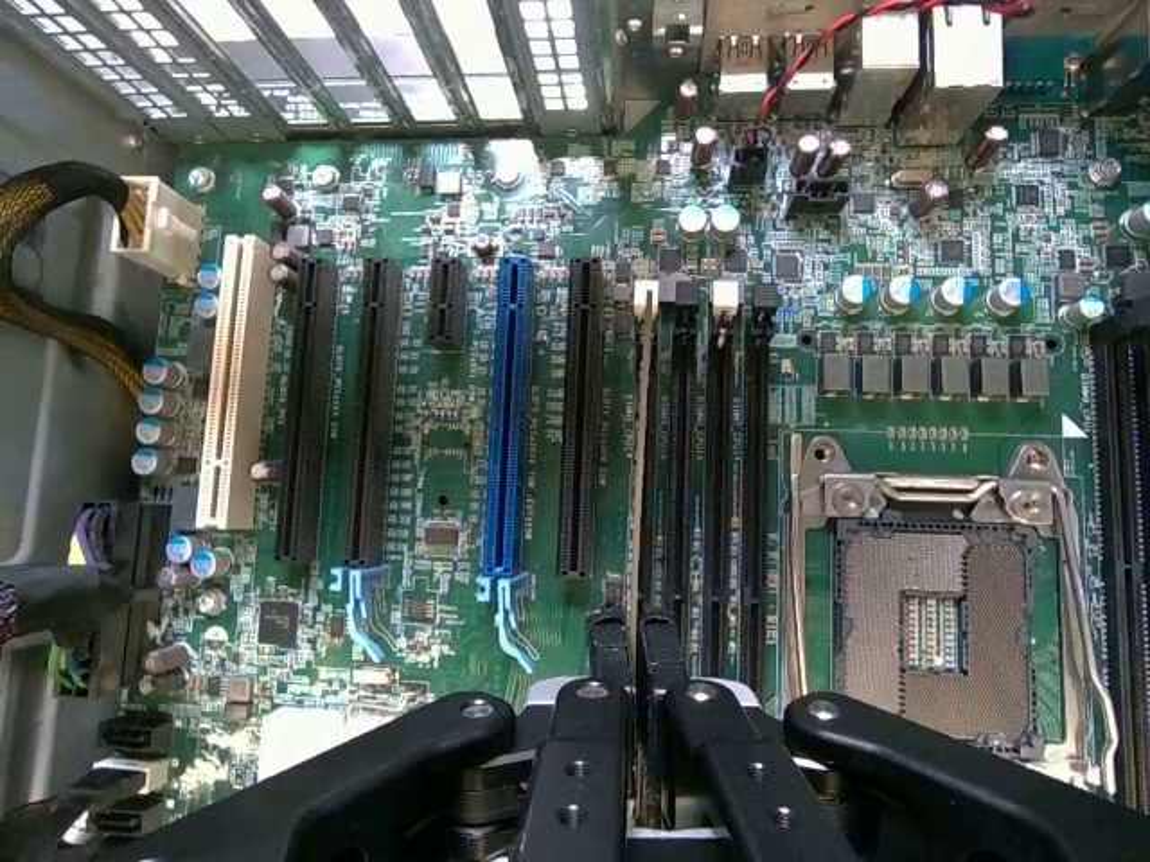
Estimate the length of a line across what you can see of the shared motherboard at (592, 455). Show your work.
True size ~ 27.1 cm
Opposite edges: (136, 468), (1097, 442)
Size in pixels = sqrt((1097 - 136)**2 + (468 - 442)**2) = 961 px
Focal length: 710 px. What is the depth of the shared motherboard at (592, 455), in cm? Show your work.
Depth = focal length * true size / size in pixels = 710 * 27.1 / 961 = 20.0 cm
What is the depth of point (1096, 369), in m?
0.19
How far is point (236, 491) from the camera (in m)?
0.20
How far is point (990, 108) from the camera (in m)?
0.20
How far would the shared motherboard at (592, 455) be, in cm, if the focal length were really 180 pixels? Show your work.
Depth = focal length * true size / size in pixels = 180 * 27.1 / 961 = 5.1 cm
